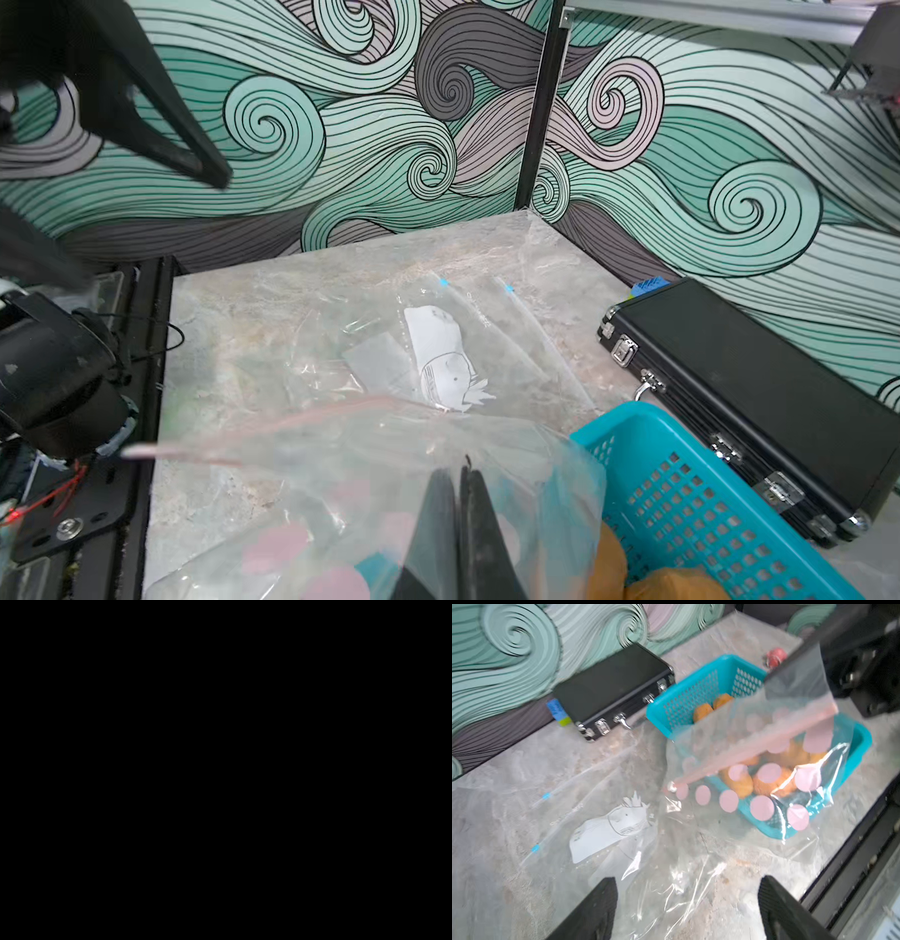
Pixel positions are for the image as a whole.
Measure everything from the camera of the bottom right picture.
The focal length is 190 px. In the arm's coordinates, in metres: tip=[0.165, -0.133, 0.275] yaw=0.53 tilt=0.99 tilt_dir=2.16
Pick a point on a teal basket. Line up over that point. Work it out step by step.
Teal basket: pixel (683, 691)
Going straight down, the gripper lands at: (702, 887)
Offset right in the image ~ -0.025 m
Offset up in the image ~ 0.367 m
Image right, in the arm's axes = (cos(yaw), sin(yaw)) = (cos(0.53), sin(0.53)) = (0.863, 0.506)
Image up, in the arm's axes = (-sin(yaw), cos(yaw)) = (-0.506, 0.863)
Move = offset right * image right + offset up * image up = -0.025 * (0.863, 0.506) + 0.367 * (-0.506, 0.863) = (-0.207, 0.304) m
Goal = tip + move = (0.165, -0.133) + (-0.207, 0.304) = (-0.042, 0.171) m
Length of the move = sqrt((-0.207)**2 + 0.304**2) = 0.368 m
Lined up before moving (within 0.02 m)? 0.368 >= 0.02, so no
